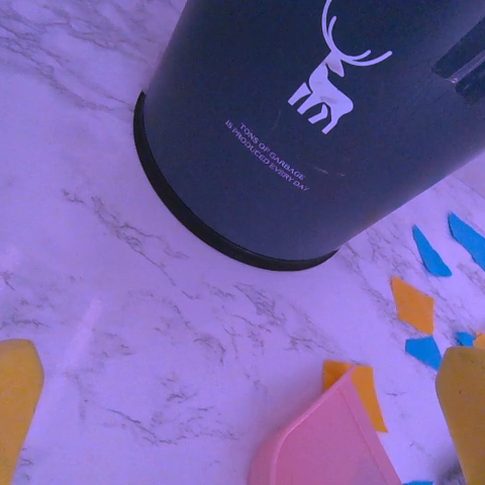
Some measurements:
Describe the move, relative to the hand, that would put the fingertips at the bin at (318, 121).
It needs 1.6 inches right, 1.0 inches up and 5.6 inches forward.
